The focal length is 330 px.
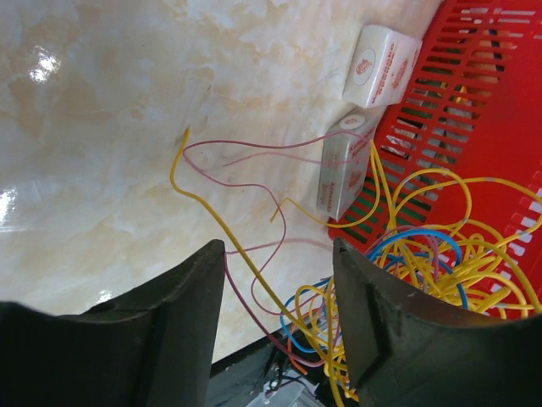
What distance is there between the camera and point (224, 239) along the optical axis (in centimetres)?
26.5

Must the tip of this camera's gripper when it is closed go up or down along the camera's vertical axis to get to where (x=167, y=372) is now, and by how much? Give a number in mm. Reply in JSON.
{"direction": "down", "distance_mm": 19}

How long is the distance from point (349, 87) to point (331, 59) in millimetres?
46

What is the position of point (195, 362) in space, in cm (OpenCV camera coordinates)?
(-2.4, 4.7, 9.8)

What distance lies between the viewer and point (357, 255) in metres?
0.12

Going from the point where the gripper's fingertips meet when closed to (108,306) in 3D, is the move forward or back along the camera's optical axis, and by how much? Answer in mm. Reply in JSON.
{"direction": "back", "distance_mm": 74}

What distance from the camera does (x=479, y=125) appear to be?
1.261 ft

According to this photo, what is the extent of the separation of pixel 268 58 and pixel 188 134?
0.07m

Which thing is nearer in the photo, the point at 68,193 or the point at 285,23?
the point at 68,193

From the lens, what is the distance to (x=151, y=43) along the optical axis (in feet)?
0.48

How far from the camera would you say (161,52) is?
0.15 m

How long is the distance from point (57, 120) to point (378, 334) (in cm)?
13.6

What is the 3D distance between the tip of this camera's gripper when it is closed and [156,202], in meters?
0.08

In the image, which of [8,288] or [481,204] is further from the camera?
[481,204]

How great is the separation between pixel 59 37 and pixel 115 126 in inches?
1.59

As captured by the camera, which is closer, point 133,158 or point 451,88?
point 133,158

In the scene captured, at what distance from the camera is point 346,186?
36.5 centimetres

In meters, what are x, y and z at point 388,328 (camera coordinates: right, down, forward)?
(0.025, 0.027, 0.072)

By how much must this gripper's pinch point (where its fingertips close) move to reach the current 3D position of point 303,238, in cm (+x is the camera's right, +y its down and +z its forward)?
(3.4, 2.4, 26.0)

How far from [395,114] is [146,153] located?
366 mm

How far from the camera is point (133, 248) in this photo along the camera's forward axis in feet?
0.62

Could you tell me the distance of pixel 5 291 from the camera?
141 millimetres

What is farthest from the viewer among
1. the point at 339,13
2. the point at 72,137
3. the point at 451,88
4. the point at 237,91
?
the point at 451,88

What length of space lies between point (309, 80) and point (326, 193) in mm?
143

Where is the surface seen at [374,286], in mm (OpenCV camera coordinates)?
(27, 22, 90)

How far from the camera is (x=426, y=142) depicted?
412 millimetres

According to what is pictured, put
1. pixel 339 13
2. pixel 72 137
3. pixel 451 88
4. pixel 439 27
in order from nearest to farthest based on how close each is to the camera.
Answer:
pixel 72 137, pixel 339 13, pixel 451 88, pixel 439 27
